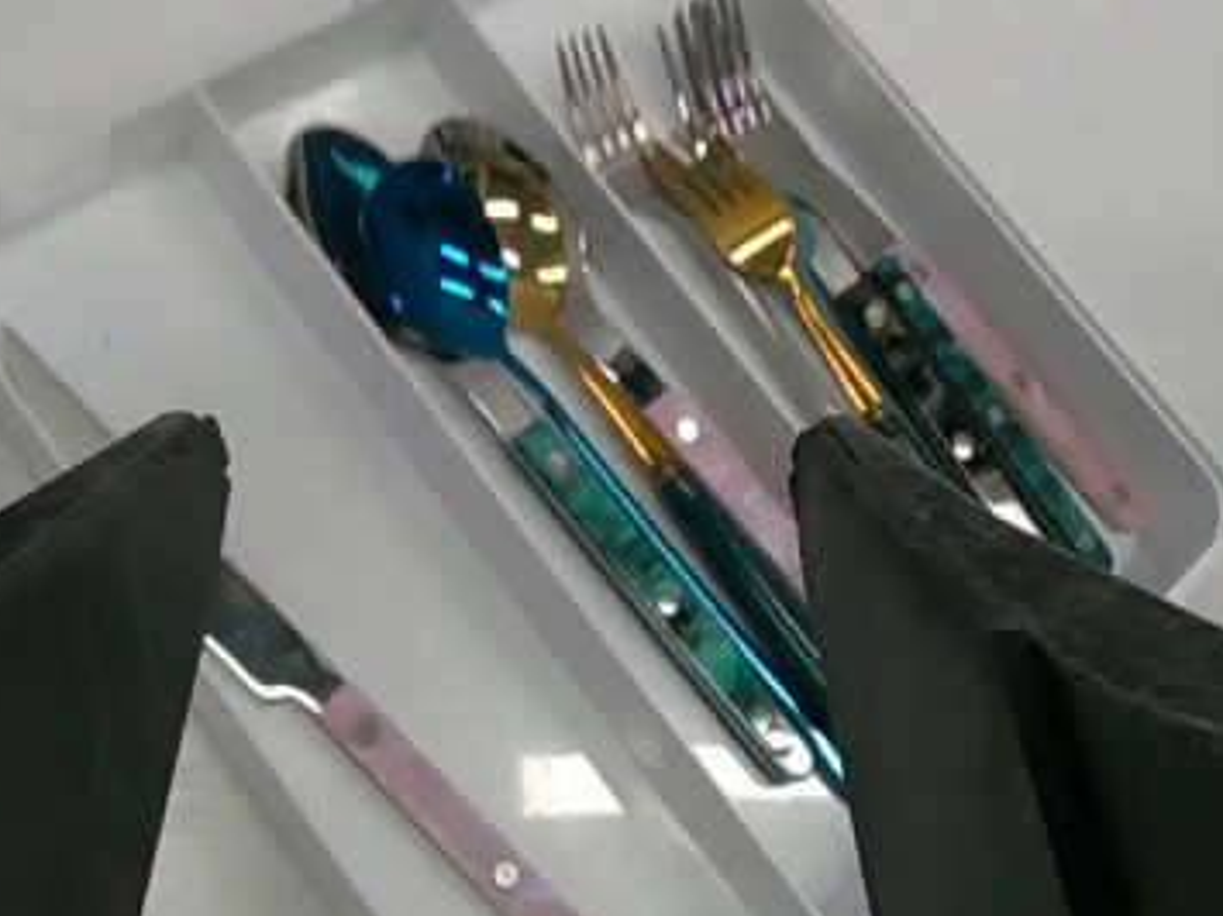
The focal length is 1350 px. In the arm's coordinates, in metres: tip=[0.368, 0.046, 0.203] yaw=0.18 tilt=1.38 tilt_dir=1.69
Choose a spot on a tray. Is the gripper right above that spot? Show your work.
Tray: pixel (156, 270)
Spot straight below the gripper: (270, 725)
Error right in the image ≈ -0.041 m
Error up in the image ≈ 0.111 m
Image right, in the arm's axes = (cos(yaw), sin(yaw)) = (cos(0.18), sin(0.18)) = (0.984, 0.179)
Image up, in the arm's axes = (-sin(yaw), cos(yaw)) = (-0.179, 0.984)
Move = error right × image right + error up × image up = -0.041 × (0.984, 0.179) + 0.111 × (-0.179, 0.984) = (-0.060, 0.102) m
Goal = tip + move = (0.368, 0.046) + (-0.060, 0.102) = (0.308, 0.148) m
Distance to move = √((-0.060)² + 0.102²) = 0.118 m
Lined up (within 0.02 m)? 0.118 ≥ 0.02, so no
